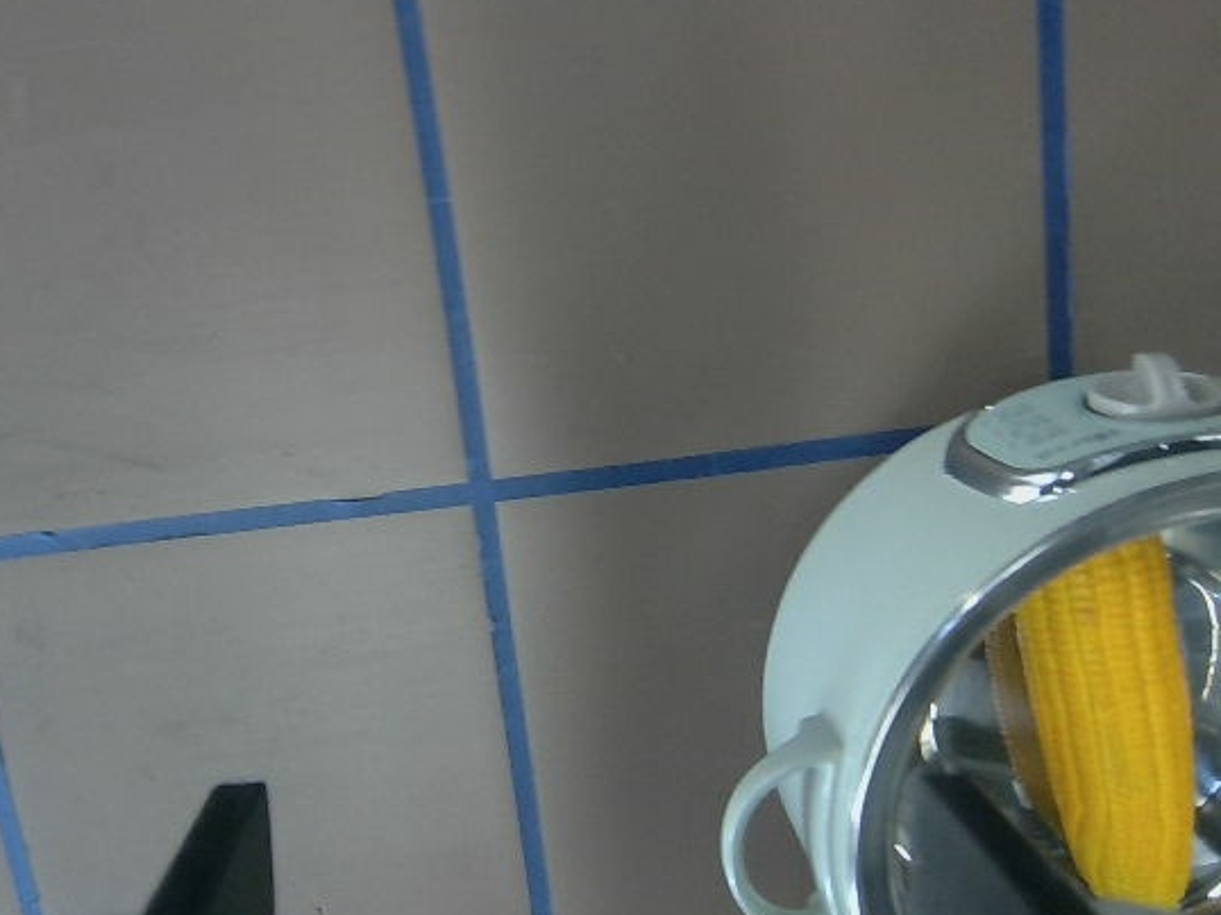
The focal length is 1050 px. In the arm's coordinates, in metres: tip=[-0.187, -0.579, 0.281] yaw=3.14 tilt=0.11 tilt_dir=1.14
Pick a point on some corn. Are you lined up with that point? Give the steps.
Corn: at (1101, 659)
Where the gripper would land: (560, 430)
Offset right in the picture ≈ 0.176 m
Offset up in the picture ≈ -0.057 m
Picture right, in the arm's axes = (cos(yaw), sin(yaw)) = (cos(3.14), sin(3.14)) = (-1.000, 0.002)
Picture up, in the arm's axes = (-sin(yaw), cos(yaw)) = (-0.002, -1.000)
Move = offset right · picture right + offset up · picture up = 0.176 · (-1.000, 0.002) + (-0.057) · (-0.002, -1.000) = (-0.176, 0.057) m
Goal = tip + move = (-0.187, -0.579) + (-0.176, 0.057) = (-0.363, -0.522) m
Distance to move = √((-0.176)² + 0.057²) = 0.185 m
Lined up (within 0.02 m)? 0.185 ≥ 0.02, so no
